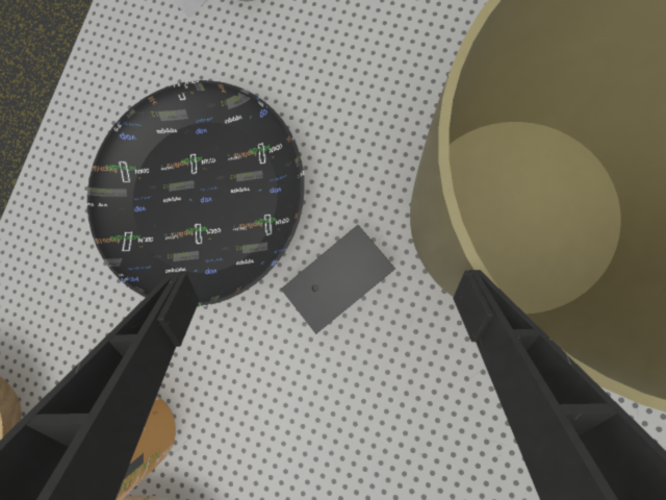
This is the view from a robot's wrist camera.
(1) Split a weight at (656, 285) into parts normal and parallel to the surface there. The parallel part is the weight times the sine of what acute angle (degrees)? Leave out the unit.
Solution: 84
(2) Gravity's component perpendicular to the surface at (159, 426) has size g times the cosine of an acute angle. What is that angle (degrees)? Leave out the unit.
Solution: 90
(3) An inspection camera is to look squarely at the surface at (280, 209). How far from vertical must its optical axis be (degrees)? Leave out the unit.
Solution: 25
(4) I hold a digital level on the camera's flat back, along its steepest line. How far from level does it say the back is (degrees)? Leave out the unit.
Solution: 7
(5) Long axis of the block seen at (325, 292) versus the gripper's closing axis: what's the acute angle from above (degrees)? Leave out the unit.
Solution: 39
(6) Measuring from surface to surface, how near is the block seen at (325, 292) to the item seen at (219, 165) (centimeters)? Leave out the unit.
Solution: 1.9
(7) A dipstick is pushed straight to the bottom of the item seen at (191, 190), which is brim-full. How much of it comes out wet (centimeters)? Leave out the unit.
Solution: 2.1
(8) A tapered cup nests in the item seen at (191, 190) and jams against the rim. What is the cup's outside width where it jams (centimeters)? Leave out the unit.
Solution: 21.6
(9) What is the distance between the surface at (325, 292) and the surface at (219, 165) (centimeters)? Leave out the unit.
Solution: 17.2
